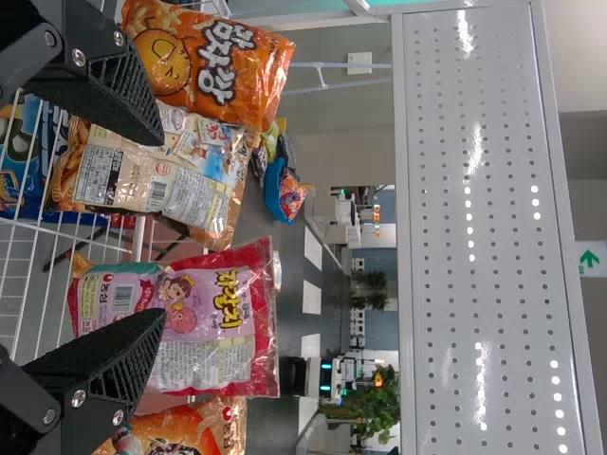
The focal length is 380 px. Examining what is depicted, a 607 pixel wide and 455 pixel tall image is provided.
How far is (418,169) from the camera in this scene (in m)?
0.45

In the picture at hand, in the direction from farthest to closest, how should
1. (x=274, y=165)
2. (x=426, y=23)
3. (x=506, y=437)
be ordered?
1. (x=274, y=165)
2. (x=426, y=23)
3. (x=506, y=437)

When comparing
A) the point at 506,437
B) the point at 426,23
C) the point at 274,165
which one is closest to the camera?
the point at 506,437

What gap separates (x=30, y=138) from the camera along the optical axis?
0.43 meters

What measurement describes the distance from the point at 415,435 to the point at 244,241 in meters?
1.10

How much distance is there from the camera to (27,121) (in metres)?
0.43

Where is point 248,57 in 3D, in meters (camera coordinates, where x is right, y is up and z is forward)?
(-0.076, 0.215, 0.474)

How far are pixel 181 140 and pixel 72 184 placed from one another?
0.12 meters

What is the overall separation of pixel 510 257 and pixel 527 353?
0.10 metres

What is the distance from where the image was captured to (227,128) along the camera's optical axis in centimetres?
47.6

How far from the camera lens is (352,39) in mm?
1892

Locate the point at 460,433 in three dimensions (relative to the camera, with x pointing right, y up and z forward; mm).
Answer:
(157, -215, 381)

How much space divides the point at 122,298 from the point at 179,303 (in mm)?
56

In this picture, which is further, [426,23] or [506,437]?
[426,23]

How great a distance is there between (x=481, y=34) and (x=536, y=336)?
1.219 feet

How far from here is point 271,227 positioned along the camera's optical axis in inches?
69.91

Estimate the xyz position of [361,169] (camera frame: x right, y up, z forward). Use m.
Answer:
(0.321, 0.335, 2.229)

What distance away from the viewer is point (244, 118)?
47.7cm

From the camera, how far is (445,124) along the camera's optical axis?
1.495 feet

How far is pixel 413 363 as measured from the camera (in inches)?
15.90

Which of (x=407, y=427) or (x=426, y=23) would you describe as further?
(x=426, y=23)

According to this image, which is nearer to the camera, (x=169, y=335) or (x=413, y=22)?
(x=169, y=335)

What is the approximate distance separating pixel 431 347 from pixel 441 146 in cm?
23.5
